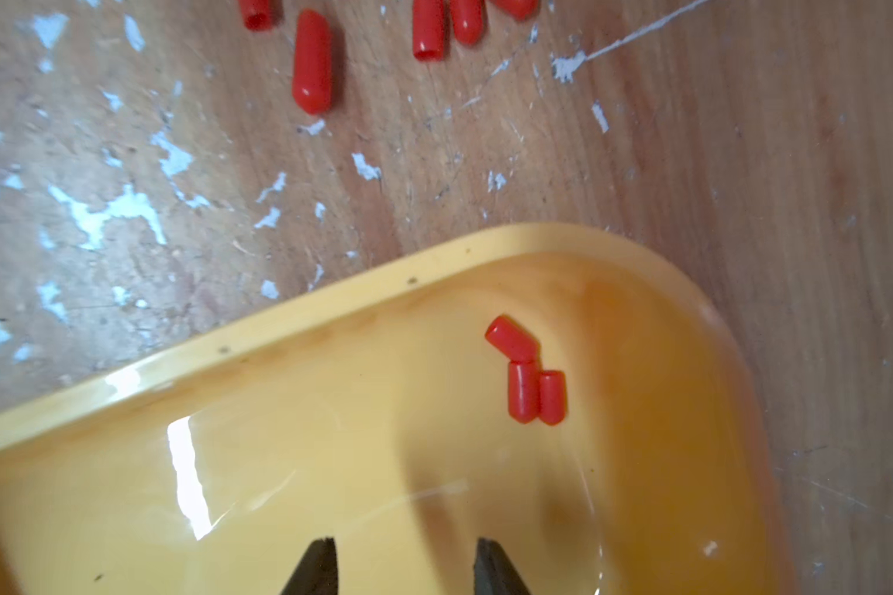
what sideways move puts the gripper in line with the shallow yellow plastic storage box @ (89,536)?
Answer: Something like 114 mm left.
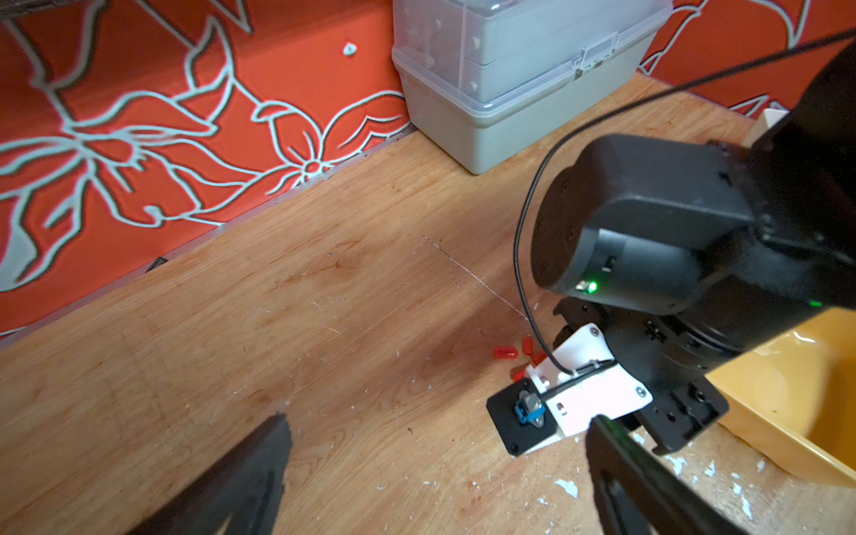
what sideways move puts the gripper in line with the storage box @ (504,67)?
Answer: Something like 83 mm right.
